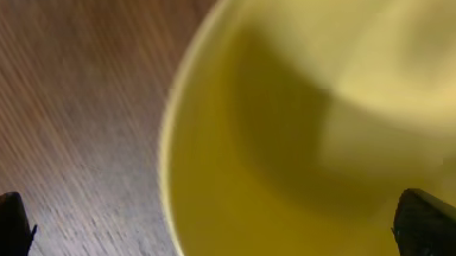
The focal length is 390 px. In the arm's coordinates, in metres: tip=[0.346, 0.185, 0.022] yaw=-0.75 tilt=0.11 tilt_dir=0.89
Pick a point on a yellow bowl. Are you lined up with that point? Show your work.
Yellow bowl: at (279, 216)
Going straight down, the gripper lands at: (211, 211)
Error right in the image ≈ 0.021 m
Error up in the image ≈ -0.020 m
Image right, in the arm's axes = (cos(yaw), sin(yaw)) = (cos(-0.75), sin(-0.75)) = (0.732, -0.682)
Image up, in the arm's axes = (-sin(yaw), cos(yaw)) = (0.682, 0.732)
Move = error right × image right + error up × image up = 0.021 × (0.732, -0.682) + (-0.020) × (0.682, 0.732) = (0.002, -0.029) m
Target = tip + move = (0.346, 0.185) + (0.002, -0.029) = (0.348, 0.156) m
Length of the move = √(0.002² + (-0.029)²) = 0.029 m
Lined up (within 0.02 m)? 0.029 ≥ 0.02, so no
